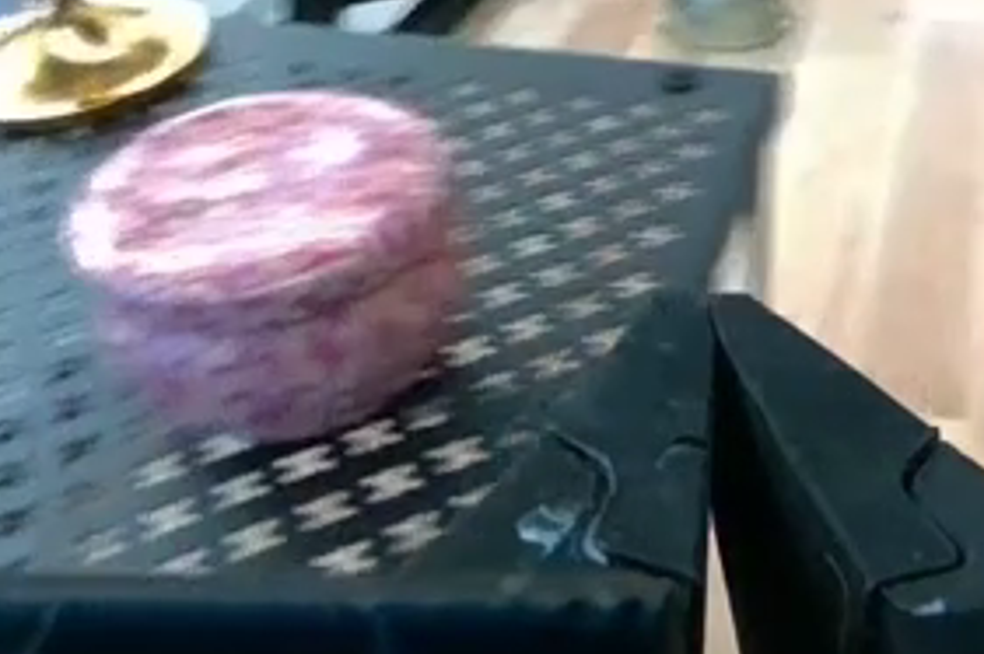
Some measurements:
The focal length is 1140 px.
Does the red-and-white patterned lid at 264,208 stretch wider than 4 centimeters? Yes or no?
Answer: yes
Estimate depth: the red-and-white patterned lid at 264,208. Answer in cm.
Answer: 18.6 centimeters
